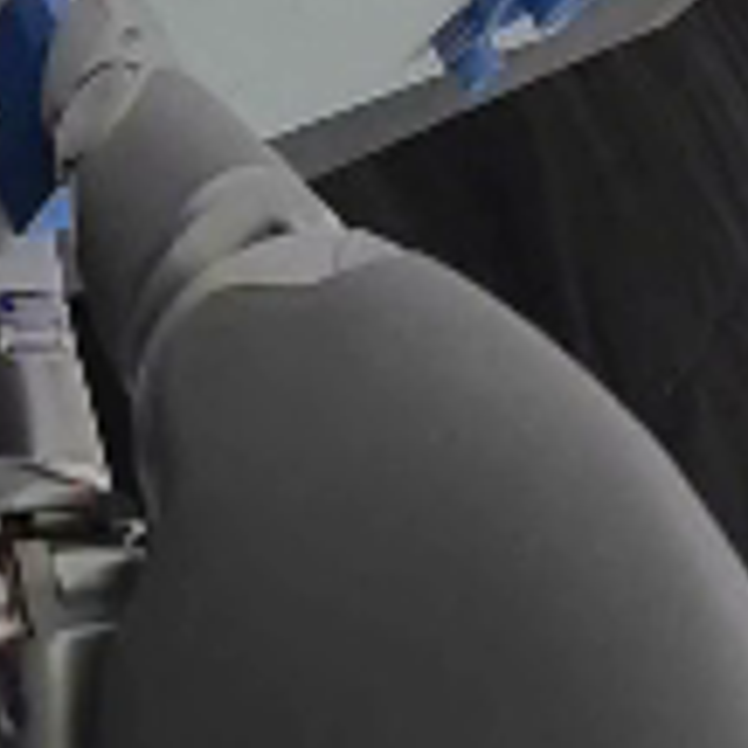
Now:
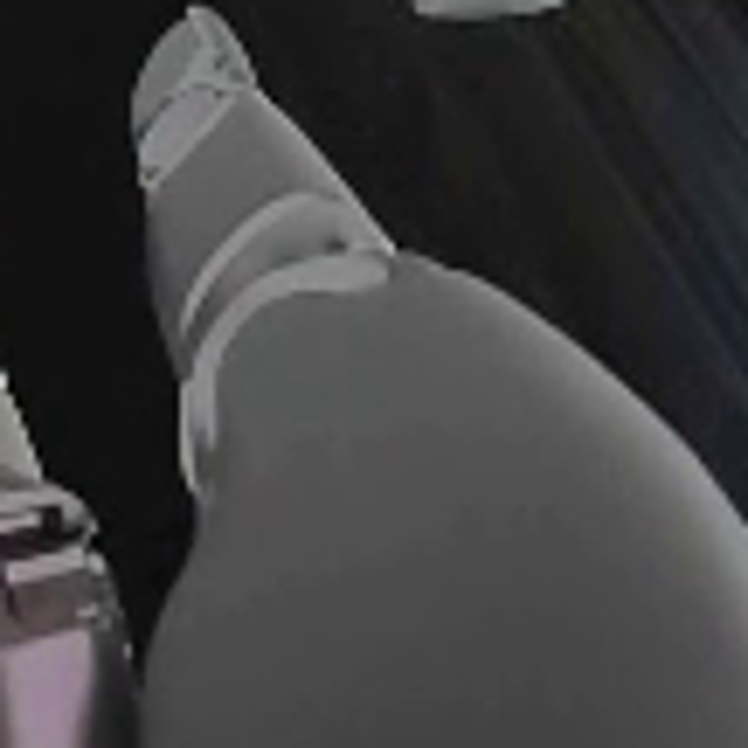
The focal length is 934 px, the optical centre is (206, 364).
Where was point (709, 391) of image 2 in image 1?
out of view
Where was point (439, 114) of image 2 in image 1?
[714, 434]
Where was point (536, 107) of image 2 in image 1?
out of view
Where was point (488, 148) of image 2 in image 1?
out of view
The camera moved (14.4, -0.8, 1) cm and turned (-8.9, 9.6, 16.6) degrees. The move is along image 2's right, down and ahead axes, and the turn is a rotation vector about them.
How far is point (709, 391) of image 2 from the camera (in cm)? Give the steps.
In image 1: out of view, so can't triangulate
Depth ≈ 151.1 cm
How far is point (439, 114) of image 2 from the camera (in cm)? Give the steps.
In image 1: (714, 434)
Lens distortion: too large to triangulate
Depth ≈ 127.2 cm
